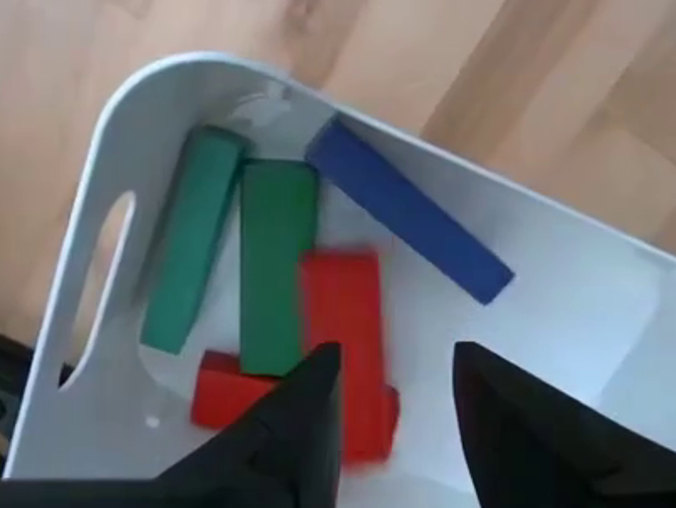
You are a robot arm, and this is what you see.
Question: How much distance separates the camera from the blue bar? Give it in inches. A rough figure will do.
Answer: 6 inches

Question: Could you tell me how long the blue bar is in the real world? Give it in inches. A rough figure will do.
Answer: 3 inches

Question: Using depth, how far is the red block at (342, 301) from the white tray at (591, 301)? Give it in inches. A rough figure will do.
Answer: 4 inches

